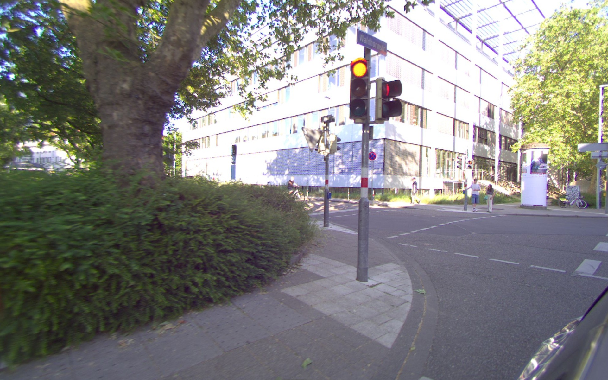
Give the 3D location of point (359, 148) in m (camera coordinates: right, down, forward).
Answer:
(5.64, -3.47, 29.72)

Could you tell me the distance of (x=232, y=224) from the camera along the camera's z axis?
3.62 meters

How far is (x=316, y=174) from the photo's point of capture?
34.1 meters

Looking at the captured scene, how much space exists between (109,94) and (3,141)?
22962mm

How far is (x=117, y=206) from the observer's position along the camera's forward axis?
3360 millimetres

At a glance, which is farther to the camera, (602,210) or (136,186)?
(602,210)

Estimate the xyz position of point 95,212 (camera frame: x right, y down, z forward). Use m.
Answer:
(-1.89, 0.23, 2.90)

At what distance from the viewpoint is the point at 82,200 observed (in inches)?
113

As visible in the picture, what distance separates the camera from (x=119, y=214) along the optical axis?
2951 millimetres

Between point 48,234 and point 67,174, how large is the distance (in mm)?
791

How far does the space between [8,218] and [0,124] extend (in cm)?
2212

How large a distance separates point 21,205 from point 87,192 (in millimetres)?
553

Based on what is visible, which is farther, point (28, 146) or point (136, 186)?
point (136, 186)

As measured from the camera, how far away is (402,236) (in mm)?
8787

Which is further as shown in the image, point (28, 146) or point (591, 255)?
point (591, 255)

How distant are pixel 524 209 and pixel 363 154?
45.5 feet

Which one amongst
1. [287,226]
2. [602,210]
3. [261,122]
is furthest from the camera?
[261,122]

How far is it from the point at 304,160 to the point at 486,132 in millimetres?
26615

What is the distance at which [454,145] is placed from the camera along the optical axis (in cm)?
3614

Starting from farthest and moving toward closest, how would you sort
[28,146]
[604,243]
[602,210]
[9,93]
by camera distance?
[602,210] > [9,93] > [604,243] > [28,146]

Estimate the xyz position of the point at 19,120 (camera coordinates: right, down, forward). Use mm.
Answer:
(-7284, -1657, 8162)

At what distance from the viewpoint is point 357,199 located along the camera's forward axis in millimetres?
23604

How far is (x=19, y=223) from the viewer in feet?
8.79
